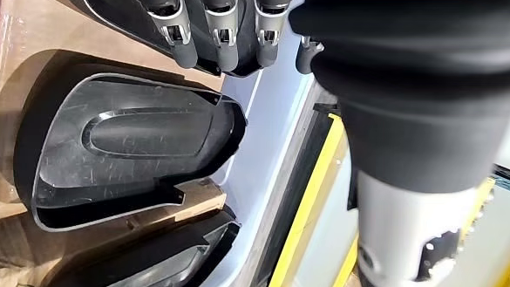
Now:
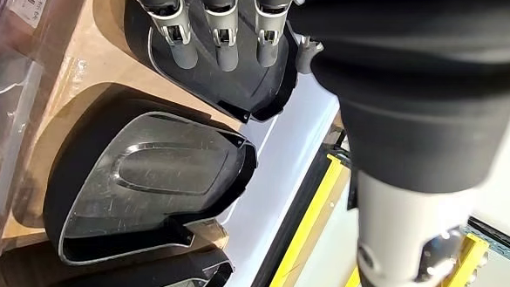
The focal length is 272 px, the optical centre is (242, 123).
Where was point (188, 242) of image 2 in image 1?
[180, 201]
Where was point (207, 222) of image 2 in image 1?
[203, 182]
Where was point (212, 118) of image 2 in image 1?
[185, 78]
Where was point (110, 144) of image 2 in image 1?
[64, 102]
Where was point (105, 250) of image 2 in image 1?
[90, 214]
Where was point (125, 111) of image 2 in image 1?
[78, 68]
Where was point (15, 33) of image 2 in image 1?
out of view
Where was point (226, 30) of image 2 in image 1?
on the gripper
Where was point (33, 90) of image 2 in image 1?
out of view
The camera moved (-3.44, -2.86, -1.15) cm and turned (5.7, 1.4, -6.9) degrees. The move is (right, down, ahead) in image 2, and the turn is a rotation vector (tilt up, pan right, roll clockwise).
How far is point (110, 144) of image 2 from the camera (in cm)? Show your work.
In image 1: (64, 102)
Lens distortion: small
Corrected for the turn = (64, 102) rotated by (-5.7, -1.4, 6.9) degrees = (58, 107)
Shift in x = 58 - 110 = -52 px
Pixels from centre = 58 - 242 = -184 px
Depth = (focal length * move right - pixels from centre * move ahead) / shift = (272 * (-3.44) - (-184) * (-1.15)) / (-52) = (-935.68 - 211.6) / (-52) = -1147.28 / (-52) = 22.1 cm
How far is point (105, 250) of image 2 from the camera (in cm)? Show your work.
In image 1: (90, 214)
Lens distortion: small
Corrected for the turn = (90, 214) rotated by (-5.7, -1.4, 6.9) degrees = (63, 226)
Shift in x = 63 - 105 = -42 px
Pixels from centre = 63 - 242 = -179 px
Depth = (focal length * move right - pixels from centre * move ahead) / shift = (272 * (-3.44) - (-179) * (-1.15)) / (-42) = (-935.68 - 205.85) / (-42) = -1141.53 / (-42) = 27.2 cm
